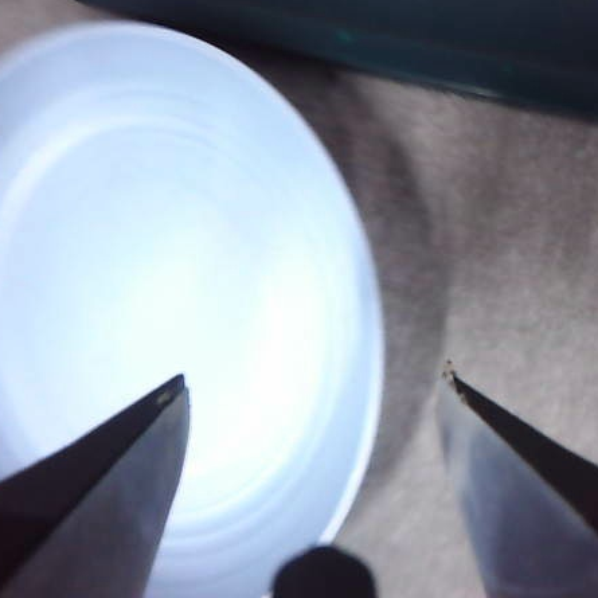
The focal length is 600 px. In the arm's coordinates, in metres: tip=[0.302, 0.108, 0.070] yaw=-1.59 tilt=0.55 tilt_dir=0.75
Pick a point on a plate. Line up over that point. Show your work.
Plate: at (129, 221)
Going straight down, the gripper lands at: (368, 368)
Error right in the picture ≈ -0.095 m
Error up in the picture ≈ 0.045 m
Picture right, in the arm's axes = (cos(yaw), sin(yaw)) = (cos(-1.59), sin(-1.59)) = (-0.019, -1.000)
Picture up, in the arm's axes = (-sin(yaw), cos(yaw)) = (1.000, -0.019)
Move = error right × picture right + error up × picture up = -0.095 × (-0.019, -1.000) + 0.045 × (1.000, -0.019) = (0.047, 0.094) m
Target = tip + move = (0.302, 0.108) + (0.047, 0.094) = (0.349, 0.202) m
Distance to move = √(0.047² + 0.094²) = 0.105 m
Lined up already (within 0.02 m)? 0.105 ≥ 0.02, so no
